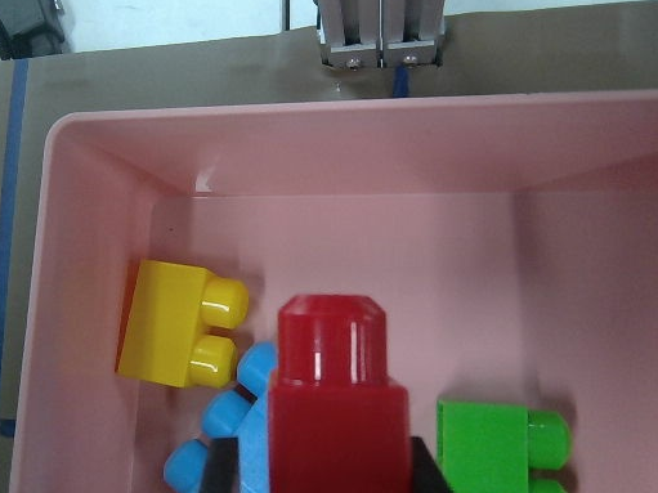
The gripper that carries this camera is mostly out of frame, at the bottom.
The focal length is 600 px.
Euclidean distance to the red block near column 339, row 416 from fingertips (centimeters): 2.5
